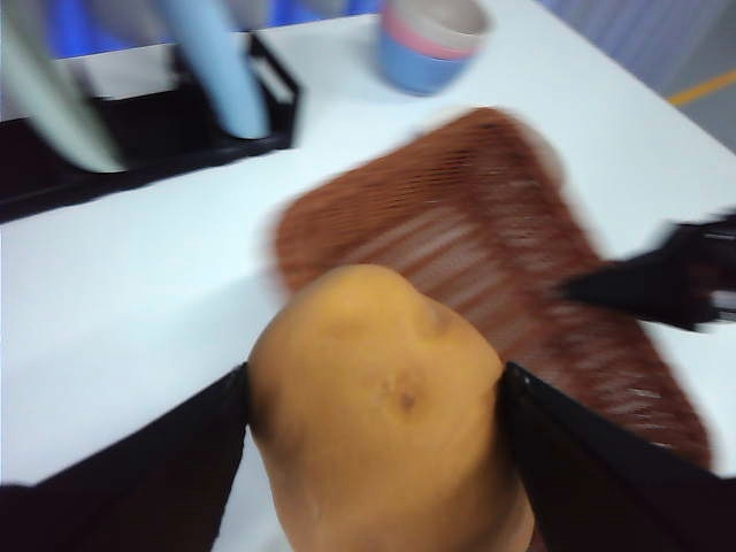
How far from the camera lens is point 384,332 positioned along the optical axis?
115 millimetres

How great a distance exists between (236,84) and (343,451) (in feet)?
1.405

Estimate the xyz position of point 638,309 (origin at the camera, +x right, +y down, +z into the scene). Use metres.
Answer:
(0.139, 0.018, 0.278)

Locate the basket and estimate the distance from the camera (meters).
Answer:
[495,289], 0.425 meters

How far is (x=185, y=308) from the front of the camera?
463mm

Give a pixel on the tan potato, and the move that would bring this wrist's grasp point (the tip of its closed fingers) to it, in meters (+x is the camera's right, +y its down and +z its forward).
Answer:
(384, 426), offset (0.002, 0.003, -0.027)

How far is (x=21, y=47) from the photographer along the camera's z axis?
358 millimetres

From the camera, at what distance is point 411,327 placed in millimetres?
118

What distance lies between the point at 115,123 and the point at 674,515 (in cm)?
60.0

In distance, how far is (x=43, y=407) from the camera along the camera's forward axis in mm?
389

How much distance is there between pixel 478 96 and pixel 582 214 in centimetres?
24.1

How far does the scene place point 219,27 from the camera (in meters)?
0.429

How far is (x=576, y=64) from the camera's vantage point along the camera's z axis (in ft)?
2.941

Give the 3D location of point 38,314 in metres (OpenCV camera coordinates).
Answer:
(-0.276, 0.031, 0.429)

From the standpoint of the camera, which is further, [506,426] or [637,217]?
[637,217]

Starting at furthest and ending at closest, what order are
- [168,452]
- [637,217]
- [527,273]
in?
[637,217], [527,273], [168,452]

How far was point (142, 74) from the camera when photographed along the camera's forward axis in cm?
62.4

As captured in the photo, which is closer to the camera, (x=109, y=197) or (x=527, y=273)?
(x=527, y=273)

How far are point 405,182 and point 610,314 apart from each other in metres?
0.181
